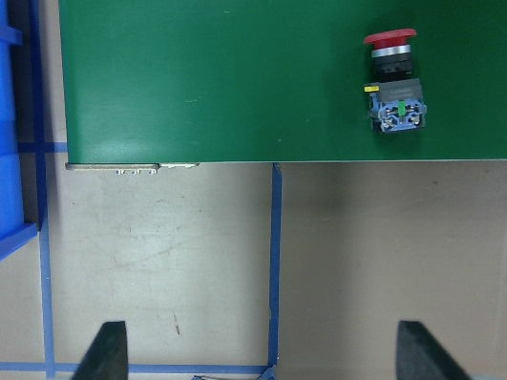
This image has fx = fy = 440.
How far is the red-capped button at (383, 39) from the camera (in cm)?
33.8
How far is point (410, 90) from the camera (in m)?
0.355
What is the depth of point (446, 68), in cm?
36.9
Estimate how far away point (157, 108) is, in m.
0.374
